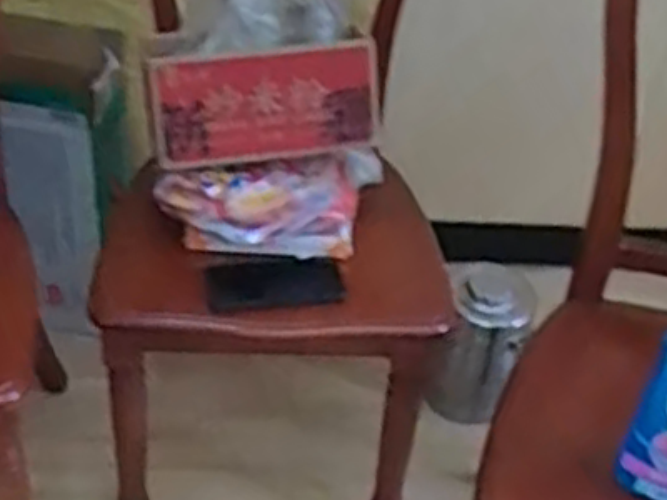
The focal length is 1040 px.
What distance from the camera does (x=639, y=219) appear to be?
1.280 m

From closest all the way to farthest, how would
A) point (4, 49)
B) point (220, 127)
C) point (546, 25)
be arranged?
point (220, 127) → point (4, 49) → point (546, 25)

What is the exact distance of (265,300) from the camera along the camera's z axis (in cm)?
128.3

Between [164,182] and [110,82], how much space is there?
0.280 m

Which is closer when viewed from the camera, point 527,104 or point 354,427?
point 354,427

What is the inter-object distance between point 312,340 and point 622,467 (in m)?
0.375

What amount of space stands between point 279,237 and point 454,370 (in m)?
0.457

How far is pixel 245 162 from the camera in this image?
1.277 meters

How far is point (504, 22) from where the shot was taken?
1.931 metres

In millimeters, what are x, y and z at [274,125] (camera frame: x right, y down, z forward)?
(-73, -152, 1262)

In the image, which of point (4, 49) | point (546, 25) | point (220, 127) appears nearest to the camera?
point (220, 127)

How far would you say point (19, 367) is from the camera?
48.09 inches

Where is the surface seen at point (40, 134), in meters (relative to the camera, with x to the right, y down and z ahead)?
(-0.425, -0.168, 1.480)

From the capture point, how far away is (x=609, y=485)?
118.4cm

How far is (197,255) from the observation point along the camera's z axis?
1286 mm

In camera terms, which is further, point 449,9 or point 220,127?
point 449,9

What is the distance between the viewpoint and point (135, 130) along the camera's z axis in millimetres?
1509

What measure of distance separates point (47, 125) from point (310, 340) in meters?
0.538

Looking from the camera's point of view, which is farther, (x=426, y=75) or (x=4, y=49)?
(x=426, y=75)

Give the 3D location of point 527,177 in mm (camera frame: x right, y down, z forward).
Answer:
(363, -137, 1968)

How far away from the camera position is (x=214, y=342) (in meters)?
1.258

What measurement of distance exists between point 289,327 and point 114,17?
2.180ft

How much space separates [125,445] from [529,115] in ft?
3.315
